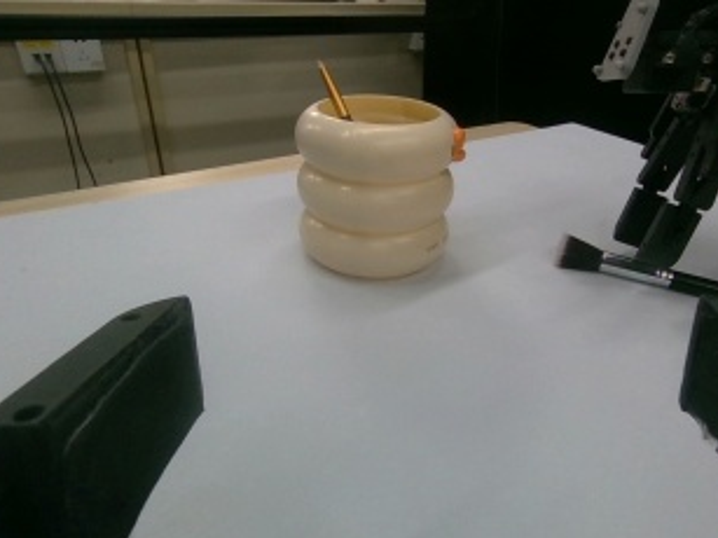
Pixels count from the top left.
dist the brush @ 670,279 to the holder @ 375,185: 0.21 metres.
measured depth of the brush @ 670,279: 0.33 metres.
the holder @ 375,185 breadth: 0.10 metres.
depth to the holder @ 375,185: 0.29 metres.
